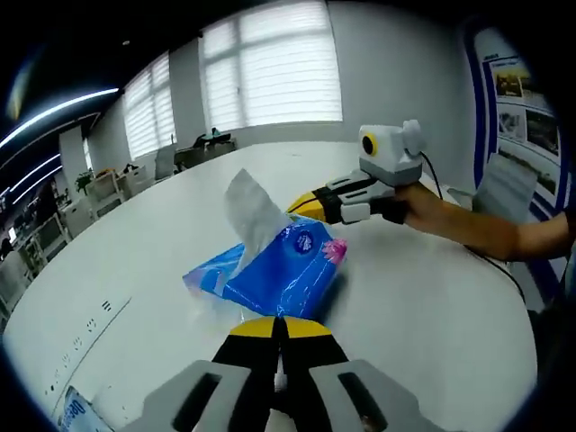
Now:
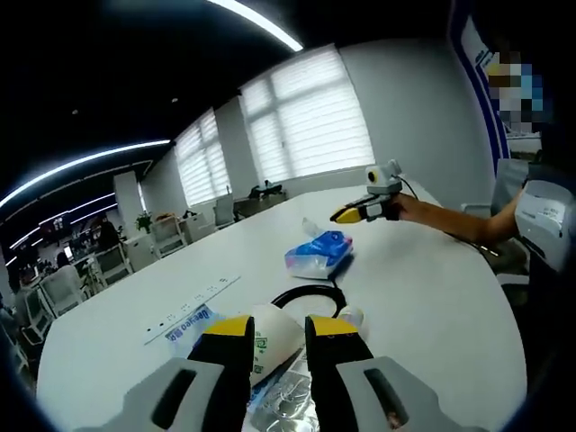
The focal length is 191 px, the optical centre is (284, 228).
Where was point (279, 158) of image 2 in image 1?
[232, 105]
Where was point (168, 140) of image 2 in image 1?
[117, 89]
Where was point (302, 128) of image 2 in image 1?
[265, 74]
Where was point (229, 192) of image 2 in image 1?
[173, 141]
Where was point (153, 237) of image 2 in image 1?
[92, 198]
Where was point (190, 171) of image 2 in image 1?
[136, 120]
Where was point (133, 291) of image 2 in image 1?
[39, 300]
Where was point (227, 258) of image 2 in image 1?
[127, 249]
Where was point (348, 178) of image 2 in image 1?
[308, 133]
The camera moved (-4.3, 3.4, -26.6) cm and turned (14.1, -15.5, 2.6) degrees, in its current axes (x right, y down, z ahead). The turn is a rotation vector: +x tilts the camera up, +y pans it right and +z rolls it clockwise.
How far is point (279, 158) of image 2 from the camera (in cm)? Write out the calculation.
In image 1: (232, 105)
Lens distortion: too large to triangulate
Depth ≈ 255.1 cm
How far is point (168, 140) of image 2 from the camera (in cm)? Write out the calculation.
In image 1: (117, 89)
Lens distortion: too large to triangulate
Depth ≈ 347.1 cm
